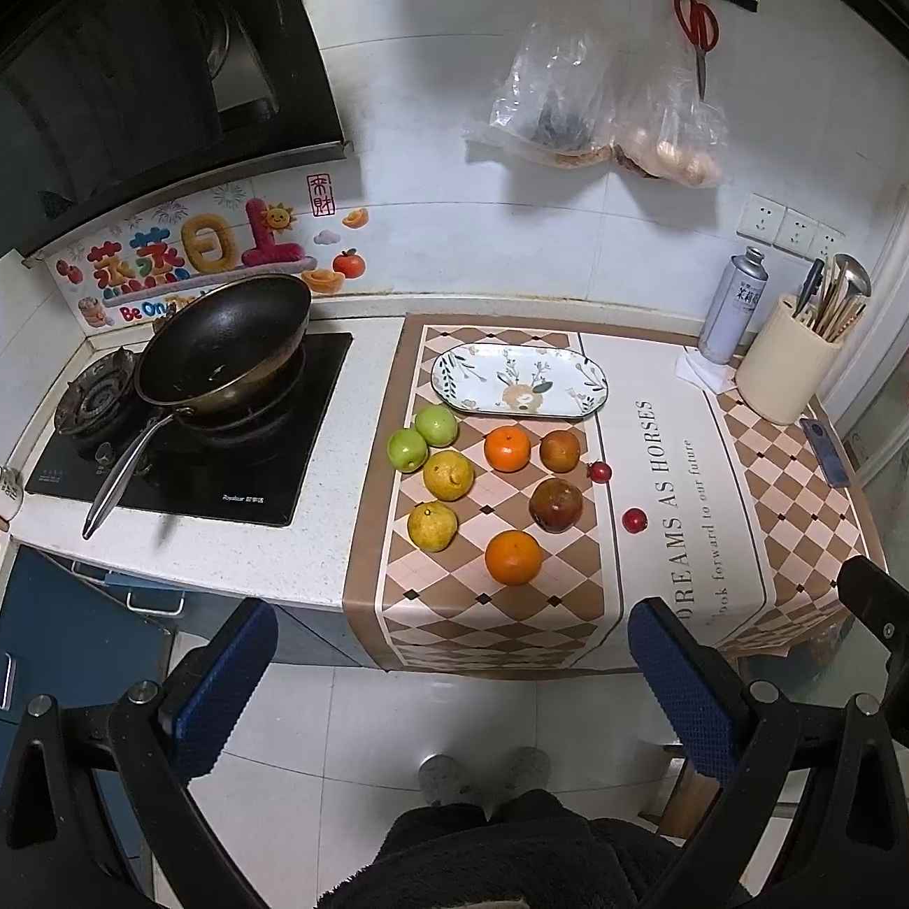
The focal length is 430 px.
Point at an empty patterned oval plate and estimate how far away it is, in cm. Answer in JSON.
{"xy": [519, 382], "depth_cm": 66.9}
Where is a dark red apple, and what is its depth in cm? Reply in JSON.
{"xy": [556, 505], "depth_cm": 49.4}
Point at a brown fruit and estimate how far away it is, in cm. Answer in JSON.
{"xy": [560, 451], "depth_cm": 54.8}
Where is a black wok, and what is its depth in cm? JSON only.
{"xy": [224, 342], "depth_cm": 66.5}
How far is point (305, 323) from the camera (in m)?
0.573
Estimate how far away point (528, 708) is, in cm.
106.3
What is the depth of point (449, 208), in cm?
61.5
